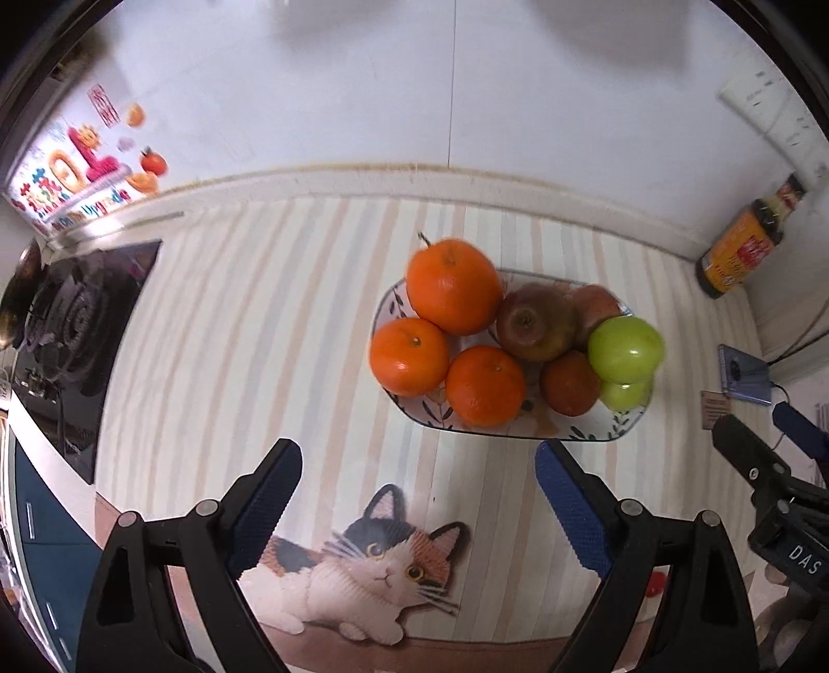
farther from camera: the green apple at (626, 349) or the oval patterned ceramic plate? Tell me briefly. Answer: The farther one is the oval patterned ceramic plate.
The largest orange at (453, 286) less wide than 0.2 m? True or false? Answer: True
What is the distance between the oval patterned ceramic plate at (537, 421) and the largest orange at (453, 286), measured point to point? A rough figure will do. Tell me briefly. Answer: They're about 0.14 m apart.
